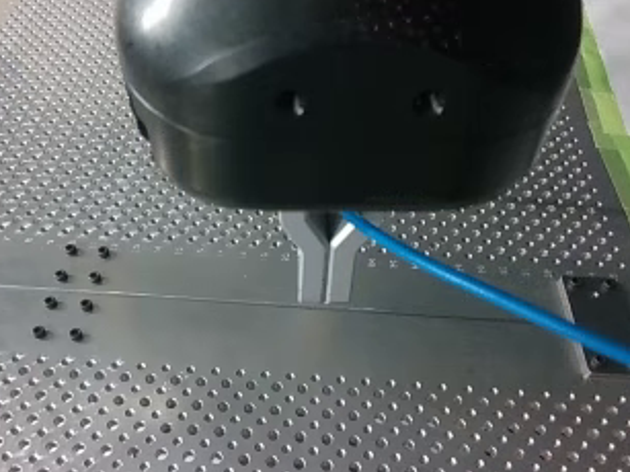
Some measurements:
**Question:** Guess how far the point at (72, 308) is from the lens. No need to be exact.
**Answer:** 521 mm

**Question:** What's the depth to the point at (220, 345)? No need to be exact.
**Answer:** 507 mm

**Question:** Please tell me the depth of the point at (48, 93) as seen from the camera. No need to be exact.
**Answer:** 721 mm

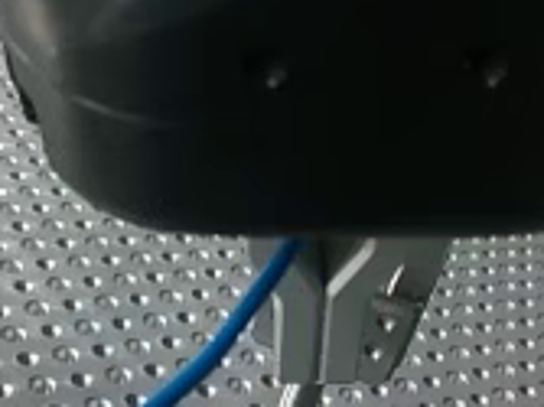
**Question:** Guess how far the point at (57, 213) is from the lens. No need to be exact.
**Answer:** 426 mm

**Question:** What's the depth to the point at (1, 53)? No need to be exact.
**Answer:** 567 mm

**Question:** Please tell me the depth of the point at (138, 350) as seen from the camera. No need to be exact.
**Answer:** 360 mm

